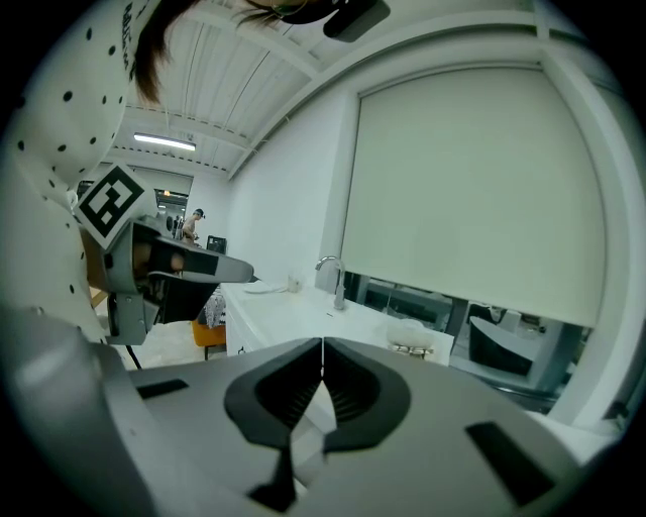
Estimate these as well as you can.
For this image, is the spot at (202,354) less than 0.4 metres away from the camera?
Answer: No.
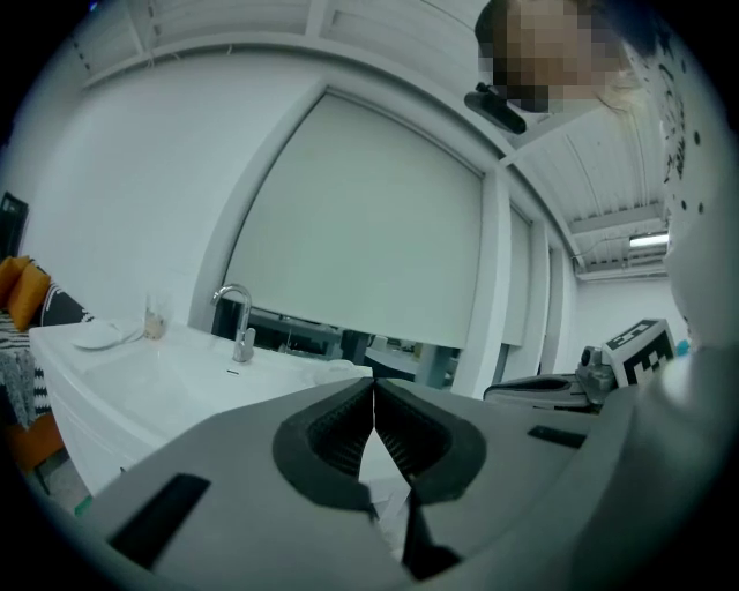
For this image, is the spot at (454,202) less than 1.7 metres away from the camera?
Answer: Yes.
